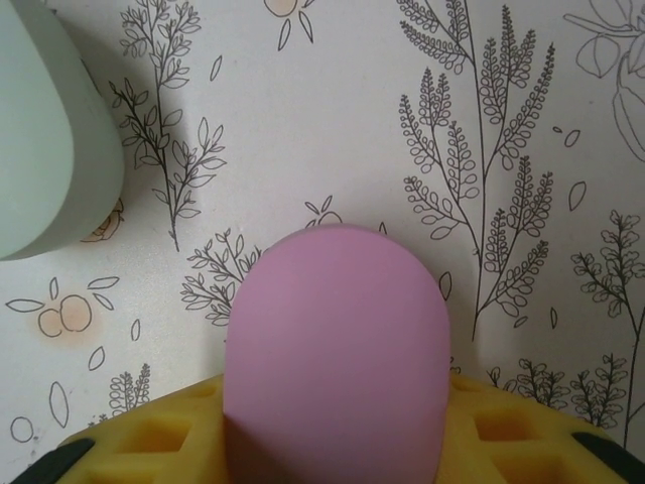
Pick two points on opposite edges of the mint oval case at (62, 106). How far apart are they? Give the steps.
True size ≈ 4.5 cm
Opposite edges: (62, 27), (62, 246)
Apparent size = 246 - 27 = 219 px
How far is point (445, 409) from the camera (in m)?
0.072
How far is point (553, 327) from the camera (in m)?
0.094
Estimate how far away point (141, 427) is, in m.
0.067
